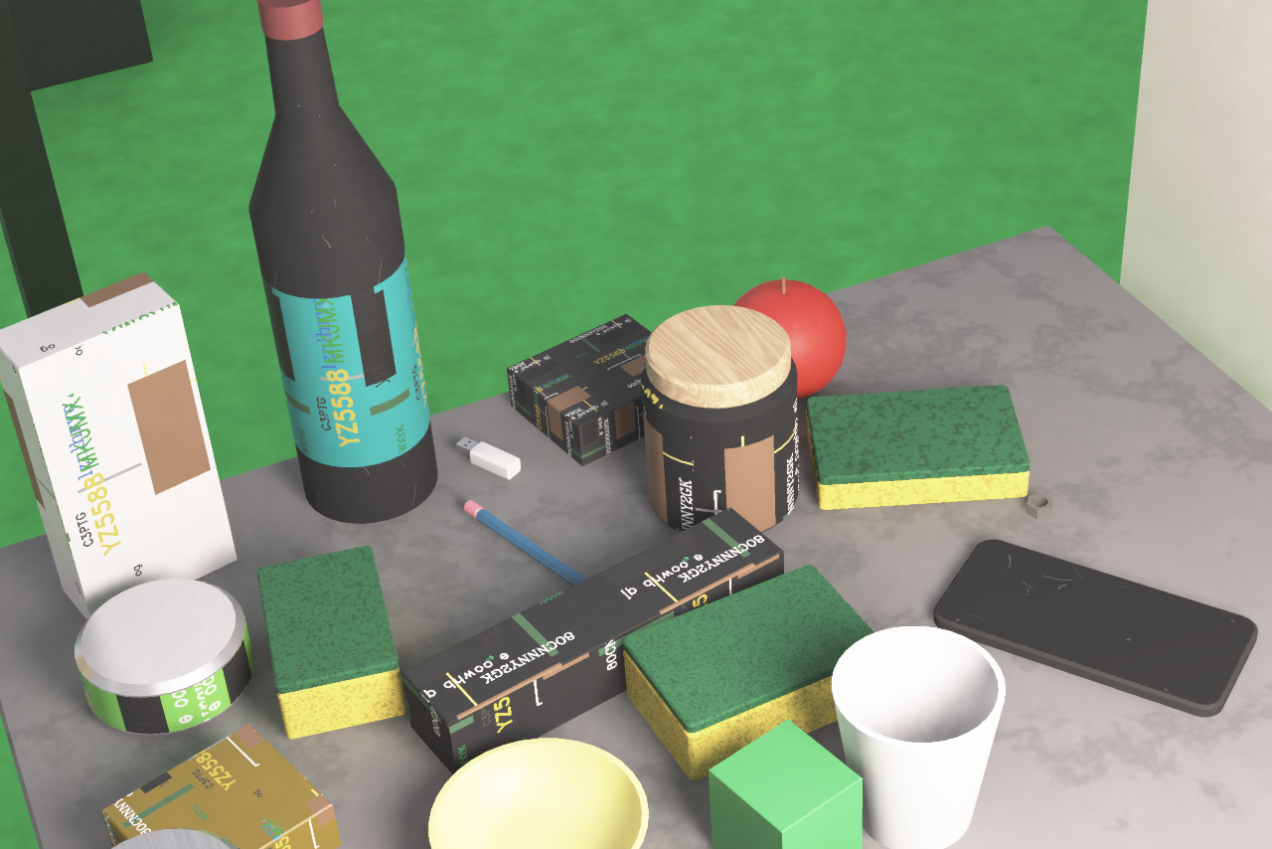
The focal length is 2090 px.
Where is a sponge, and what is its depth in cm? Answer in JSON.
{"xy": [330, 642], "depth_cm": 102.6}
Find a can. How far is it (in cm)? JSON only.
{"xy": [164, 656], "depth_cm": 102.9}
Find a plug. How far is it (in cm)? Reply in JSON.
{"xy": [489, 457], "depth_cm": 118.1}
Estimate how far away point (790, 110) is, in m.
3.191
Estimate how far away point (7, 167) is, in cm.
222.1
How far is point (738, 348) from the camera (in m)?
1.087
